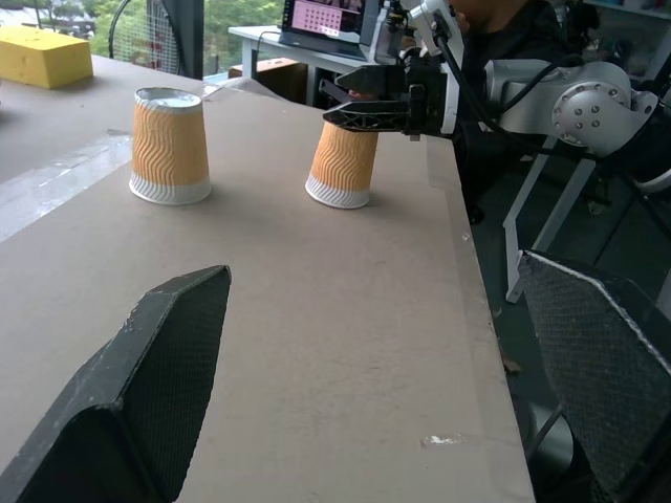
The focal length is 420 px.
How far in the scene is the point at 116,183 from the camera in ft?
1.23

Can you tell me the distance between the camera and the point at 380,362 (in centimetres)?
26.5

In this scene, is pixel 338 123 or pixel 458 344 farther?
pixel 338 123

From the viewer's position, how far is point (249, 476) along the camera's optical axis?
18.8 cm

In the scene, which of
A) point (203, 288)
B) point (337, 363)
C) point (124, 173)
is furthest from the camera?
point (124, 173)

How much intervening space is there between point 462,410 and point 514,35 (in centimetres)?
89.6

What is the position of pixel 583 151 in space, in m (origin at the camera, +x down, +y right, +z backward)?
(-0.089, 0.216, -0.358)

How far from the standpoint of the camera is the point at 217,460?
191 mm

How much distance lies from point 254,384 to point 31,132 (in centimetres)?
38.2

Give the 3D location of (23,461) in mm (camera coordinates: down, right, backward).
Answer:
(27, -40, -52)

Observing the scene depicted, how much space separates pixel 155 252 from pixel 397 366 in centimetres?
19.3

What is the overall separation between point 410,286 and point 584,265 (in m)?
0.26

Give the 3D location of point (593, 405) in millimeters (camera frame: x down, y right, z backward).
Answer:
(27, 46, -73)

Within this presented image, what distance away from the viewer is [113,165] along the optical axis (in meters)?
0.40

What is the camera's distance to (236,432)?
20.5 centimetres

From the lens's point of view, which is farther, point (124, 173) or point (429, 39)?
point (124, 173)

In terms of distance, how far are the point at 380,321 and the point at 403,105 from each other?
18.0cm

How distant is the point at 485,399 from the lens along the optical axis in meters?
0.25

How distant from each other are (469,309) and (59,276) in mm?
291

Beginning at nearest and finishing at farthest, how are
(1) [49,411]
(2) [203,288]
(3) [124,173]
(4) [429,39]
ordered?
(1) [49,411] < (2) [203,288] < (4) [429,39] < (3) [124,173]

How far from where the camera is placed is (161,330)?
67 mm

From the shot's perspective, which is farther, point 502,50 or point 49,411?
point 502,50

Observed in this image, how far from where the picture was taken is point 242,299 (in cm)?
28.7
